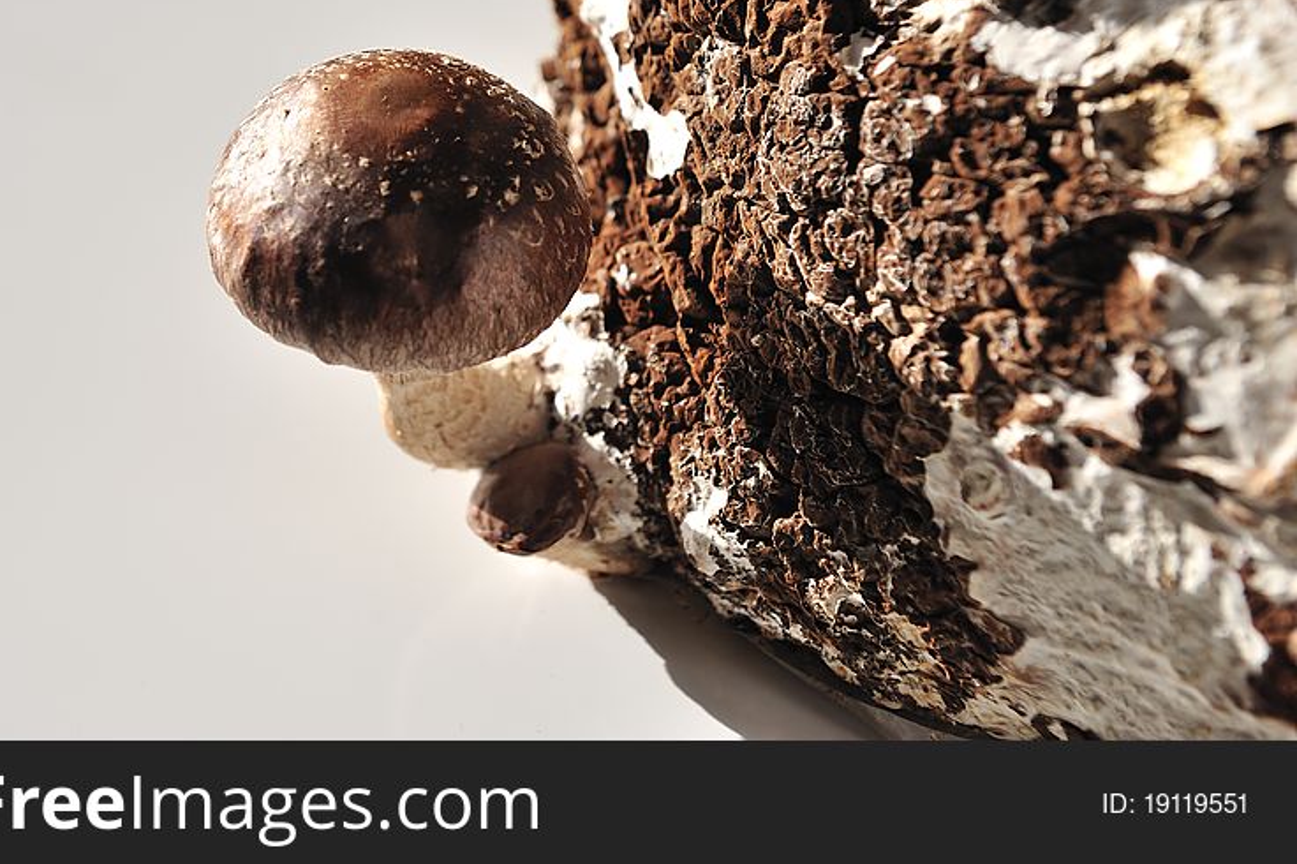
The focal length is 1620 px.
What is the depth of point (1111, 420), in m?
0.14
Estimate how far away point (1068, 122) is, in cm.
14.1
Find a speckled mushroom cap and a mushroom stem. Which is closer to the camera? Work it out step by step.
Speckled mushroom cap: at (399, 216), depth ≈ 15.6 cm
Mushroom stem: at (466, 411), depth ≈ 19.6 cm
Compare the depths: 15.6 < 19.6
Closer: speckled mushroom cap
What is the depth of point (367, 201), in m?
0.16
